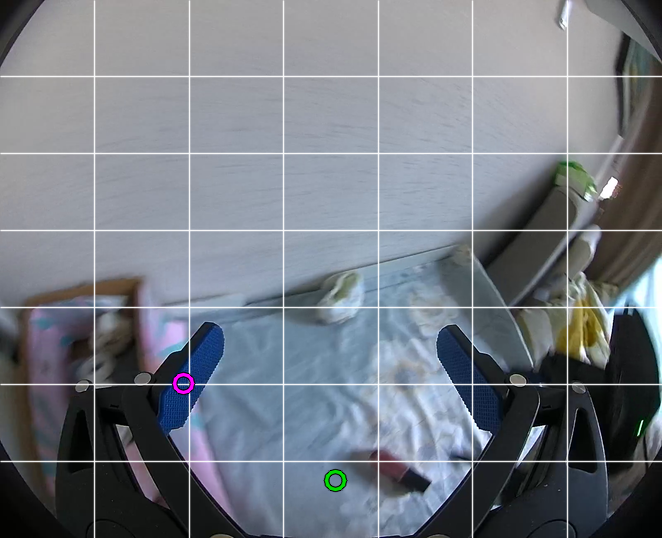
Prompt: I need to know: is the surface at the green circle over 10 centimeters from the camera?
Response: yes

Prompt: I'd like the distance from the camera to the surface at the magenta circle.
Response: roughly 7.2 centimeters

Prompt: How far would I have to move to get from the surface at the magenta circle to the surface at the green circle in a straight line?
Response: roughly 28.1 centimeters

